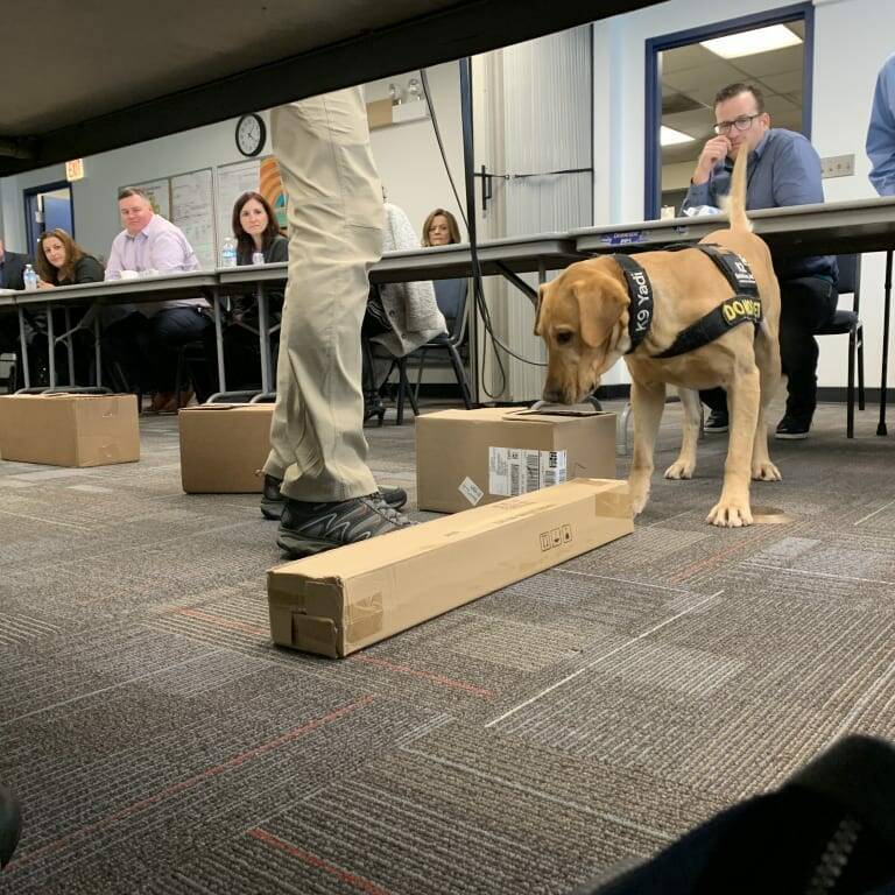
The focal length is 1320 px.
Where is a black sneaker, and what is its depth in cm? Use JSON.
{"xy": [279, 500], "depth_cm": 284.6}
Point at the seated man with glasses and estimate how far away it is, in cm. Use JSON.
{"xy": [795, 276], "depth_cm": 423.4}
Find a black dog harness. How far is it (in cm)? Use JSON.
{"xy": [706, 323], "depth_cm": 276.5}
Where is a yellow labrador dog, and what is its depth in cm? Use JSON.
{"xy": [678, 305], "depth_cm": 278.3}
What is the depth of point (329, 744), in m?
1.786
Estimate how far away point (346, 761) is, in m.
1.751
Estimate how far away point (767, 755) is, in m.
1.742
